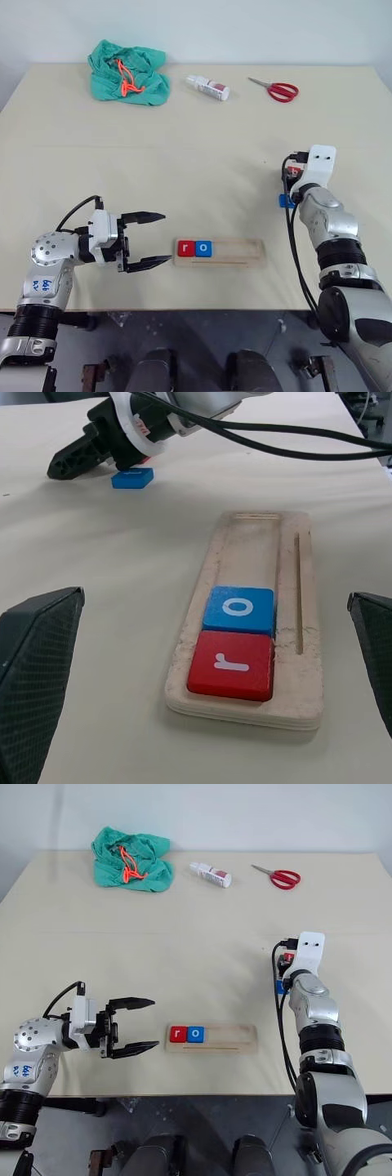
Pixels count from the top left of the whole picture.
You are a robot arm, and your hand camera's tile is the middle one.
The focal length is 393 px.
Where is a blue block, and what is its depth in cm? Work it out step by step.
Position in the image: (131, 478)
Endpoints: (111, 478), (153, 478)
Apparent span = 153 − 111 = 42 px
Actual span ≈ 3.6 cm
Depth = focal length × actual span ÷ apparent span = 393 × 3.6 ÷ 42 = 33.7 cm
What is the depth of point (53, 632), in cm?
7.8
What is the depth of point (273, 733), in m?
0.139
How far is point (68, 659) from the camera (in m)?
0.087
